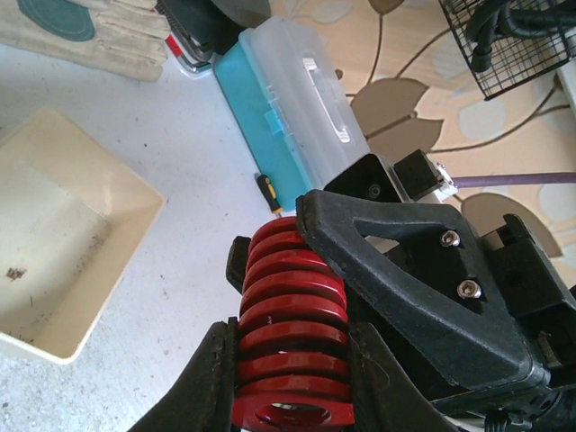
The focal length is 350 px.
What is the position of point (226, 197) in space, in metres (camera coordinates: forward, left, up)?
(0.462, 0.089, 0.030)

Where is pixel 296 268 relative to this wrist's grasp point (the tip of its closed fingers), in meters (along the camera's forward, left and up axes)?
(0.002, 0.000, 0.020)

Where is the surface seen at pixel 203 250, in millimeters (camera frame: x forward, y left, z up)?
(405, 104, -35)

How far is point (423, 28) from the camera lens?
50.4 cm

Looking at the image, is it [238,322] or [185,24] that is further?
[185,24]

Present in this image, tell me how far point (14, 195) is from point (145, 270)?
0.400 feet

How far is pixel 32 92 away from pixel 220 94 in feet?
0.85

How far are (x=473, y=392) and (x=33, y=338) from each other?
0.29 metres

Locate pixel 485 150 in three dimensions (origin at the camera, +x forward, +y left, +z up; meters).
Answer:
(0.509, -0.280, 0.102)

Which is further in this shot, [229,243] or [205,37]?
[205,37]

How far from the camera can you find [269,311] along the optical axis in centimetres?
8.7

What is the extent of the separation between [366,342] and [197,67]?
50.0 cm

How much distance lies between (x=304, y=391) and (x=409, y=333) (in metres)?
0.04

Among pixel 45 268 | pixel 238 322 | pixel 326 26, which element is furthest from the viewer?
pixel 326 26

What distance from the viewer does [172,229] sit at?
0.38 meters

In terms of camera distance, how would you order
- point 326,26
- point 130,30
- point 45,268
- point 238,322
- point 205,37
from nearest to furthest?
1. point 238,322
2. point 45,268
3. point 130,30
4. point 205,37
5. point 326,26

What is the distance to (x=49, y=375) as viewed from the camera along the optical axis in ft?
0.84

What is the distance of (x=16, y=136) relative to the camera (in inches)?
9.57

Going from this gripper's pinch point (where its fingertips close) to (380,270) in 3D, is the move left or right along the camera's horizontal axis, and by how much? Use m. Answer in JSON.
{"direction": "right", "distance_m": 0.023}

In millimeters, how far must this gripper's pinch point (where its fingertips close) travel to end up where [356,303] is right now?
49

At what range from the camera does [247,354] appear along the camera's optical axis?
83 millimetres

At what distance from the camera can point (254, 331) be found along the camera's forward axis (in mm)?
84

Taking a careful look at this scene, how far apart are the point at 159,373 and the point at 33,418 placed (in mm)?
97

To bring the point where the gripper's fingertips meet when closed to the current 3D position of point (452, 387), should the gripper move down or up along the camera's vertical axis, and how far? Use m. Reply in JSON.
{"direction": "down", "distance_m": 0.024}

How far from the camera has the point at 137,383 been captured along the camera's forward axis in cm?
30.1

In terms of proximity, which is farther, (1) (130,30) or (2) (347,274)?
(1) (130,30)

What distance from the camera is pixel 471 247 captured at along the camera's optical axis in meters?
0.13
